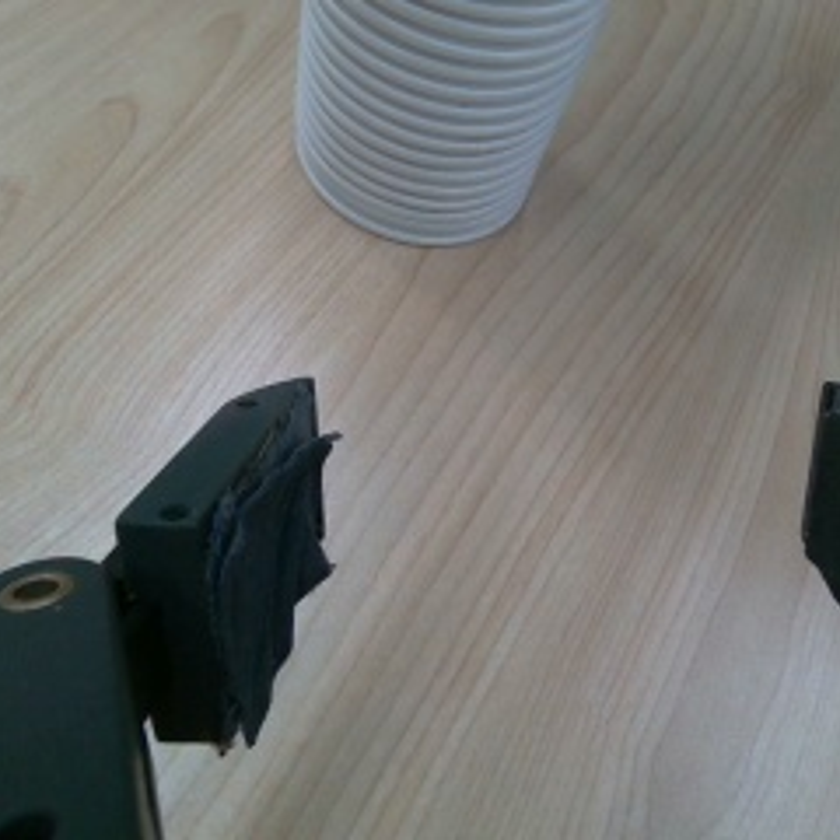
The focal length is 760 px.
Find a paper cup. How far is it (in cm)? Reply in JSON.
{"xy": [435, 78], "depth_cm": 16.8}
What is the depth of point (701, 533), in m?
0.20
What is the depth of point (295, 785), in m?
0.15
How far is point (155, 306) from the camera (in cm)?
19.2
